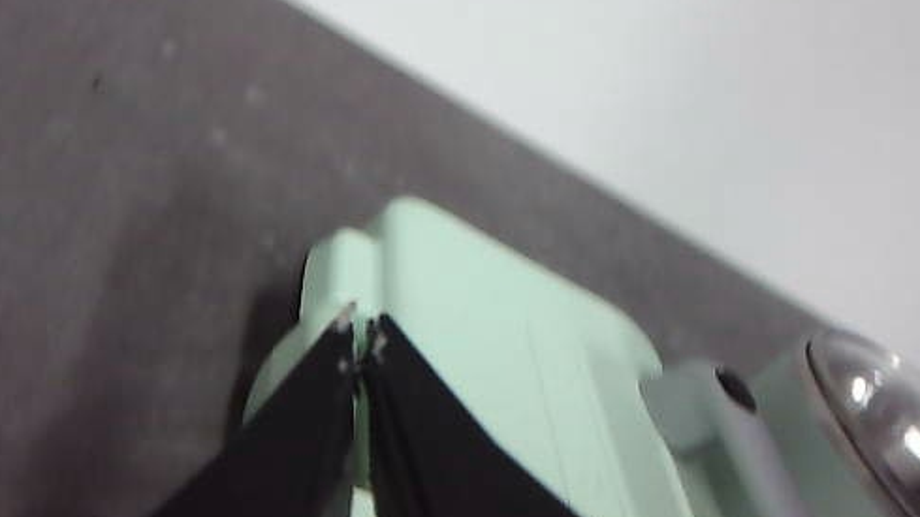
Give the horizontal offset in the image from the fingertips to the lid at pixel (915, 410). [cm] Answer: 26.7 centimeters to the right, more or less.
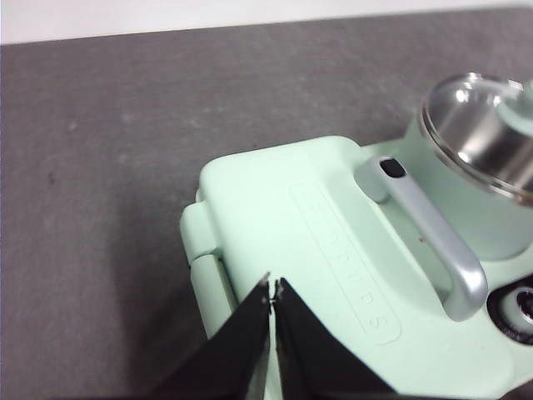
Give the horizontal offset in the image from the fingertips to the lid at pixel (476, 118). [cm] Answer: 18.2 centimeters to the right, more or less.
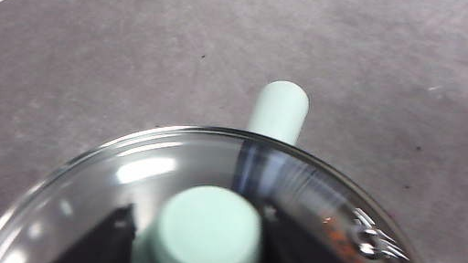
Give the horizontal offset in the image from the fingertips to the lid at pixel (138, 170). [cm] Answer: 2.5 centimeters to the left, more or less.
